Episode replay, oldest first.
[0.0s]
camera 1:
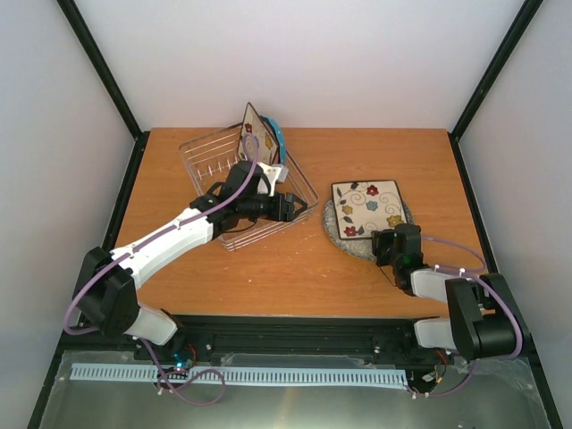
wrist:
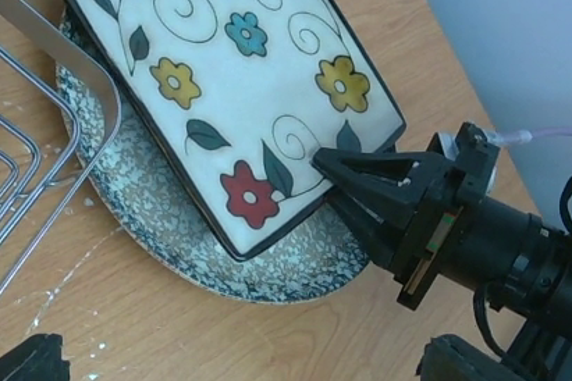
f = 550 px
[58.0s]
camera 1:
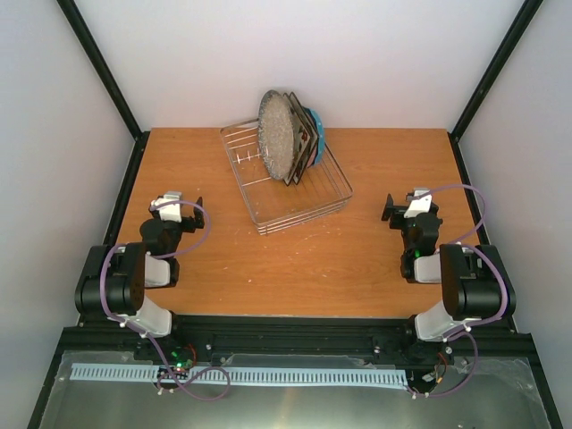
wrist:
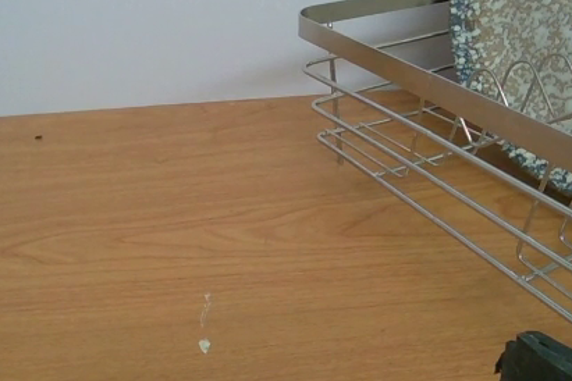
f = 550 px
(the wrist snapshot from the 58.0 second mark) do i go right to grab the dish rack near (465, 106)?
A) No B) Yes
B)
